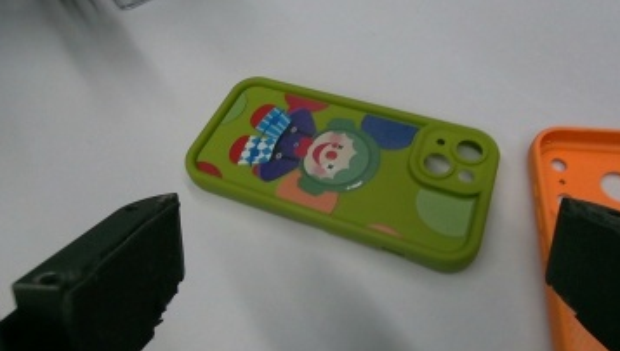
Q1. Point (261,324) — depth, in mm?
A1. 162 millimetres.

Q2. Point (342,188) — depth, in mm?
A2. 181 millimetres.

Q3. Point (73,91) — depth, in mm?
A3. 261 millimetres.

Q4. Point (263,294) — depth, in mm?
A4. 169 millimetres.

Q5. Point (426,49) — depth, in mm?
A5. 240 millimetres.

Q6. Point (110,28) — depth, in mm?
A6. 296 millimetres.

